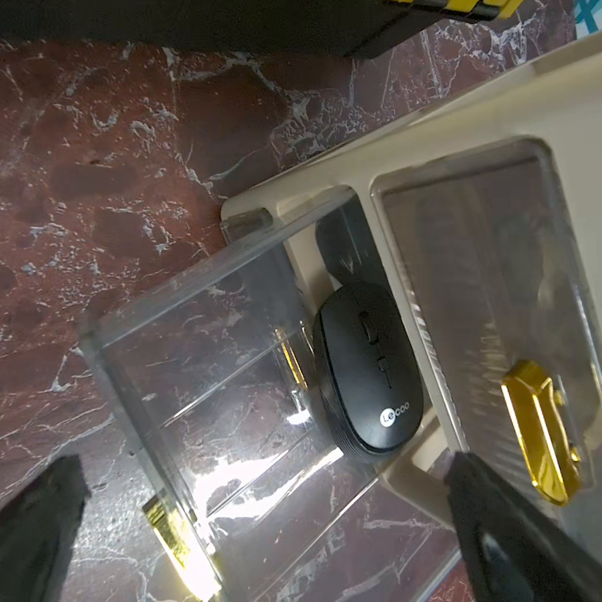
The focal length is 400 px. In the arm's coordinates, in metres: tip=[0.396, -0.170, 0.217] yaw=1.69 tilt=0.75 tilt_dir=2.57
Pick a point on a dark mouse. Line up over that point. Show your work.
Dark mouse: pixel (370, 385)
Spot straight below the gripper: (114, 351)
Error right in the image ≈ 0.117 m
Error up in the image ≈ -0.011 m
Image right, in the arm's axes = (cos(yaw), sin(yaw)) = (cos(1.69), sin(1.69)) = (-0.119, 0.993)
Image up, in the arm's axes = (-sin(yaw), cos(yaw)) = (-0.993, -0.119)
Move = error right * image right + error up * image up = 0.117 * (-0.119, 0.993) + (-0.011) * (-0.993, -0.119) = (-0.003, 0.117) m
Target = tip + move = (0.396, -0.170) + (-0.003, 0.117) = (0.393, -0.053) m
Length of the move = sqrt((-0.003)^2 + 0.117^2) = 0.117 m
Lined up to begin with (within 0.02 m)? 0.117 >= 0.02, so no
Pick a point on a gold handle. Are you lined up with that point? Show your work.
Gold handle: pixel (531, 392)
Spot straight below the gripper: (114, 351)
Error right in the image ≈ 0.094 m
Error up in the image ≈ 0.009 m (as if seen from straight overhead; perspective puts the point's pixel below the landing spot)
Image right, in the arm's axes = (cos(yaw), sin(yaw)) = (cos(1.69), sin(1.69)) = (-0.119, 0.993)
Image up, in the arm's axes = (-sin(yaw), cos(yaw)) = (-0.993, -0.119)
Move = error right * image right + error up * image up = 0.094 * (-0.119, 0.993) + 0.009 * (-0.993, -0.119) = (-0.020, 0.092) m
Target = tip + move = (0.396, -0.170) + (-0.020, 0.092) = (0.376, -0.078) m
Length of the move = sqrt((-0.020)^2 + 0.092^2) = 0.094 m
Lined up (within 0.02 m)? 0.094 >= 0.02, so no
